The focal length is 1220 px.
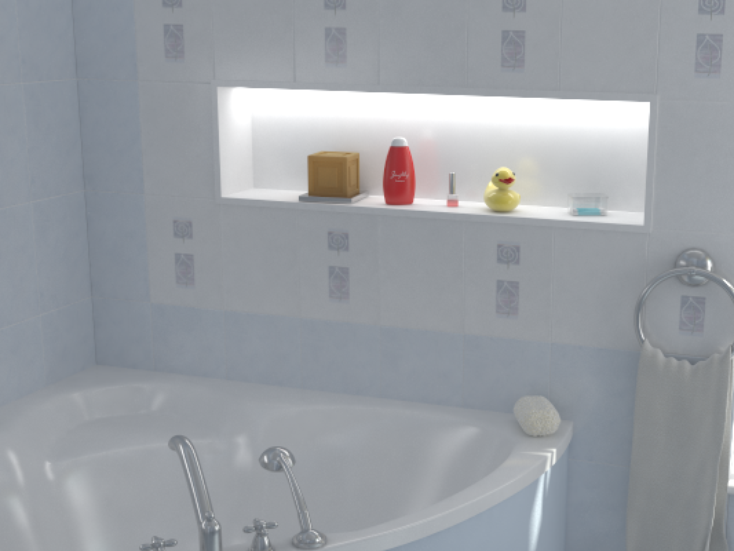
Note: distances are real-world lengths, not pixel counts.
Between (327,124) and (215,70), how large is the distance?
357 mm

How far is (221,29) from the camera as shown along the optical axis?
3523 mm

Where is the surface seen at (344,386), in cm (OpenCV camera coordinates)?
(-6, 33, 360)

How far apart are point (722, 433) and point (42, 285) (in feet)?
6.51

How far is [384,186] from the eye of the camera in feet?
11.4

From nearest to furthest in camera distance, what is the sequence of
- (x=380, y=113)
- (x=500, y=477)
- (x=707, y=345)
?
(x=500, y=477) → (x=707, y=345) → (x=380, y=113)

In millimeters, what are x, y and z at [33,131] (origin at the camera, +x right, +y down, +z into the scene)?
(-942, -406, 3575)

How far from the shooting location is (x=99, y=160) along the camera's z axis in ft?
12.4

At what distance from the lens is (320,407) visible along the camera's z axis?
351cm

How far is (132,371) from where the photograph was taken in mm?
3851

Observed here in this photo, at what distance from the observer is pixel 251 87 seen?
3.52 metres

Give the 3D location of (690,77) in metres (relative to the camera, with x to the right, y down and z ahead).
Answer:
(0.81, -0.50, 3.04)

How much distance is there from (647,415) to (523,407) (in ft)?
1.08

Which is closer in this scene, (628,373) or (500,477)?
(500,477)

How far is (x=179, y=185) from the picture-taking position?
3.68m

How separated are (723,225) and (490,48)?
2.50ft

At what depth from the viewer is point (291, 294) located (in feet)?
11.8

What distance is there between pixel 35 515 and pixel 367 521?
0.89 meters

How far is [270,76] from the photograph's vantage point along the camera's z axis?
3.49m

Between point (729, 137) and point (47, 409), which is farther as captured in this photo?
point (47, 409)

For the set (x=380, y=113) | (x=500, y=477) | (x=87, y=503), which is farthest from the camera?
(x=380, y=113)

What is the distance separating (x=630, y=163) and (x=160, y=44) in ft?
4.55

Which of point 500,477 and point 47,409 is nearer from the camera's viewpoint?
point 500,477
